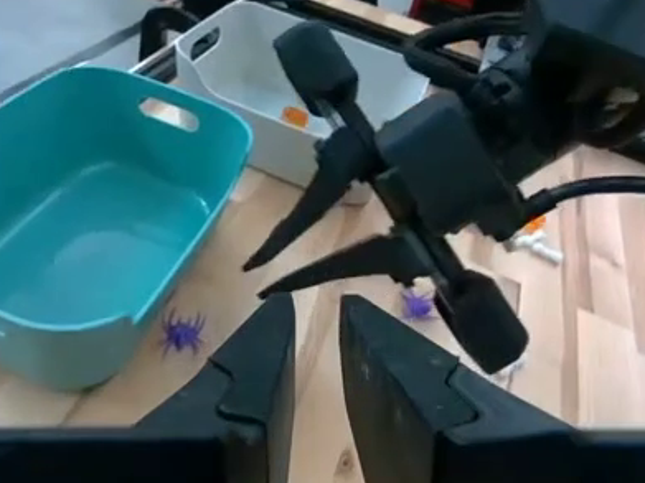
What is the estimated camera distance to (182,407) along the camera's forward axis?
0.200 ft

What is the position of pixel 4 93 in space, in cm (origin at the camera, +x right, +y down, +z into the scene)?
(-113.1, -52.7, 177.4)

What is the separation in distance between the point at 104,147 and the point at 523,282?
0.34 metres

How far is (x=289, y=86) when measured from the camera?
52.9 cm

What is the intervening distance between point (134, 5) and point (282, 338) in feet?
9.13

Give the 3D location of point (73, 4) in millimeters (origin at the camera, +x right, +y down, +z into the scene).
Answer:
(-1153, -1100, 2329)

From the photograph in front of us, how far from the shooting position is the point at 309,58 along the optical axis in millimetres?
249

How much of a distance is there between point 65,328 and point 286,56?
0.16 meters

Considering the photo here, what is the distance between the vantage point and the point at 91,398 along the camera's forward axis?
0.28 metres

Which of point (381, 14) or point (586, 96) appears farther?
point (381, 14)

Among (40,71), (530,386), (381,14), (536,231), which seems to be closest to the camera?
(530,386)

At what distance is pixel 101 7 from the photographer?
2.37 m

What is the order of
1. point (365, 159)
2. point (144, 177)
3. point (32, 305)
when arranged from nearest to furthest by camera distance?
point (365, 159), point (32, 305), point (144, 177)

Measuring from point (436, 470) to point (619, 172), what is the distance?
621mm

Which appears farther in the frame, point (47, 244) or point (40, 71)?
point (40, 71)

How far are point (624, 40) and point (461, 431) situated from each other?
167 mm

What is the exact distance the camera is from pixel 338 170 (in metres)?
0.26

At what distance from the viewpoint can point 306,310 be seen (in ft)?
1.17

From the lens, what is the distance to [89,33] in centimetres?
217.9

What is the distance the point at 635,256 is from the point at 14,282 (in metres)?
0.50

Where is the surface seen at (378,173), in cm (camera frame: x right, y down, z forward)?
(2.6, -3.3, 26.1)

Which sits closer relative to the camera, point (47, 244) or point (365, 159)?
point (365, 159)

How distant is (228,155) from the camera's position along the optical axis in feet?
1.20
